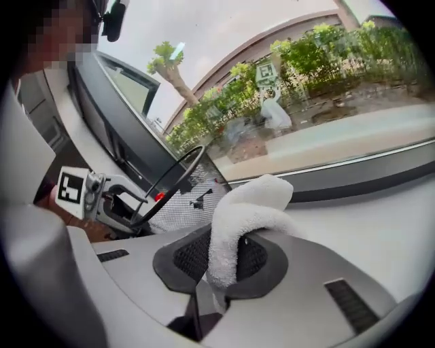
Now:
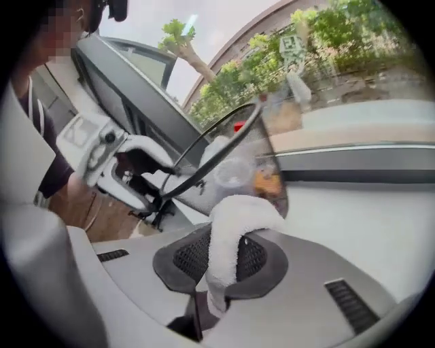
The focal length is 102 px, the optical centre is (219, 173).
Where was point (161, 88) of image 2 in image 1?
[141, 115]
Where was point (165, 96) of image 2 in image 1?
[145, 123]
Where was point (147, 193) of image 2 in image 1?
[124, 216]
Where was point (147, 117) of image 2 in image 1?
[127, 145]
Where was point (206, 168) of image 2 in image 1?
moved
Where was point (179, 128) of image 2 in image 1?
[157, 154]
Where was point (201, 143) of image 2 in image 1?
[175, 169]
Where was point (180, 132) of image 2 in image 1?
[157, 158]
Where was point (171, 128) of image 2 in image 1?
[149, 154]
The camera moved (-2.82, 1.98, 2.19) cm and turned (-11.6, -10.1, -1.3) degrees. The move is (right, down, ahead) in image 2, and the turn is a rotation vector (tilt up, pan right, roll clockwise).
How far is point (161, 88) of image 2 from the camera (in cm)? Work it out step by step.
Match in image 1: (141, 115)
Lens distortion: too large to triangulate
Estimated depth: about 34.8 cm
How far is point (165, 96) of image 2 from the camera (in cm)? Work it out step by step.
Match in image 1: (145, 123)
Lens distortion: too large to triangulate
Estimated depth: about 36.5 cm
